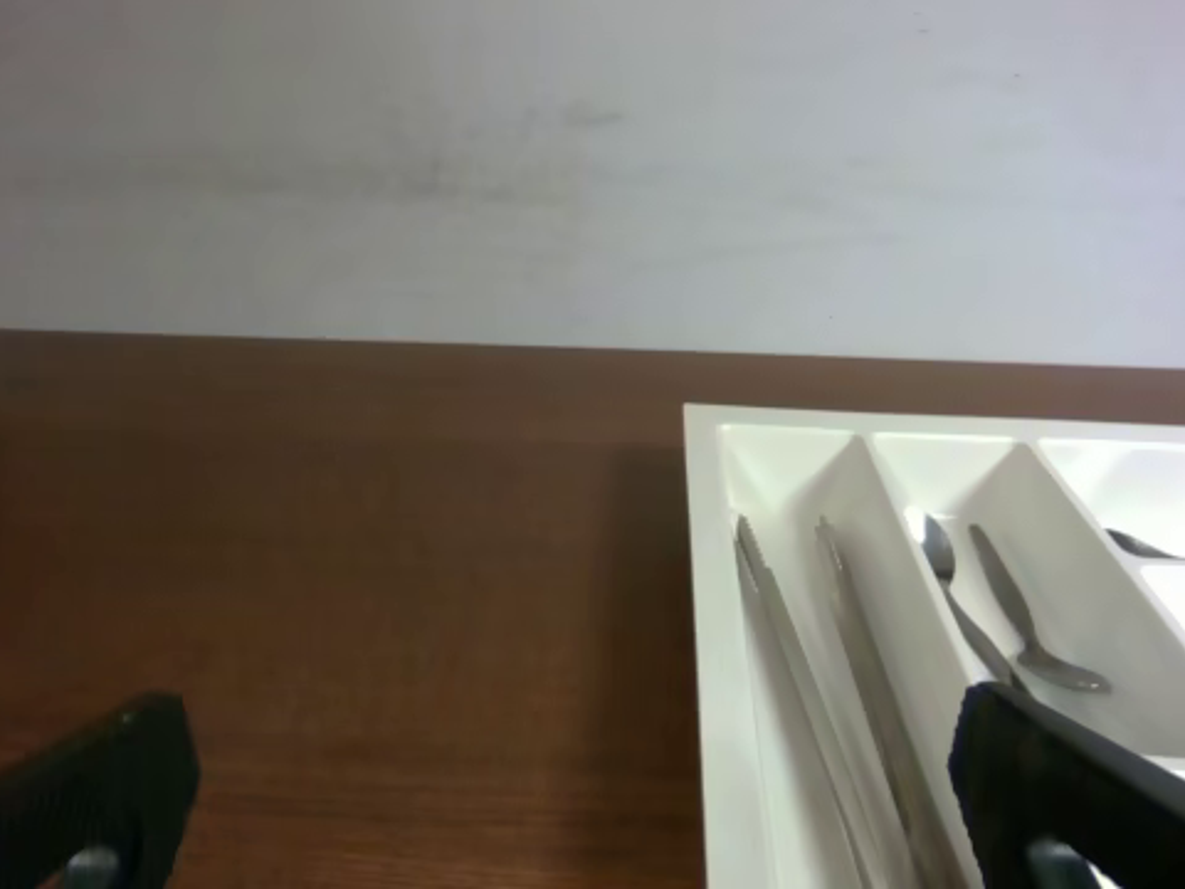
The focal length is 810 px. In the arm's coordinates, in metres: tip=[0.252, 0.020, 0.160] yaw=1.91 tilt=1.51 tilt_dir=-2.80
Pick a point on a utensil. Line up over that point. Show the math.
Utensil: at (1057, 670)
Spot straight below the gripper: below the image
Offset right in the image ≈ 0.199 m
Offset up in the image ≈ 0.175 m
Image right, in the arm's axes = (cos(yaw), sin(yaw)) = (cos(1.91), sin(1.91)) = (-0.333, 0.943)
Image up, in the arm's axes = (-sin(yaw), cos(yaw)) = (-0.943, -0.333)
Move = offset right × image right + offset up × image up = 0.199 × (-0.333, 0.943) + 0.175 × (-0.943, -0.333) = (-0.231, 0.129) m
New position = tip + move = (0.252, 0.020) + (-0.231, 0.129) = (0.021, 0.149) m
Length of the move = √((-0.231)² + 0.129²) = 0.265 m
Lined up before the move (within 0.02 m)? 0.265 ≥ 0.02, so no
